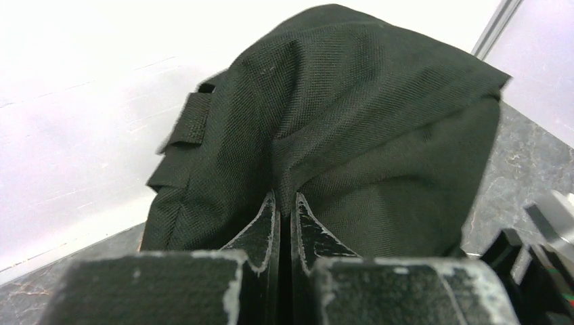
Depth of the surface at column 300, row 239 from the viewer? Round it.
It's roughly 9 cm from the lens.
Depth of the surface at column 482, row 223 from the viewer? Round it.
It's roughly 49 cm from the lens.
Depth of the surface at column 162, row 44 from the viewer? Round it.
It's roughly 33 cm from the lens.
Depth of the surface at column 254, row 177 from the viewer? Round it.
It's roughly 14 cm from the lens.
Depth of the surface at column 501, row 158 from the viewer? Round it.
It's roughly 58 cm from the lens.
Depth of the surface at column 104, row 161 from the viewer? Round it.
It's roughly 39 cm from the lens.
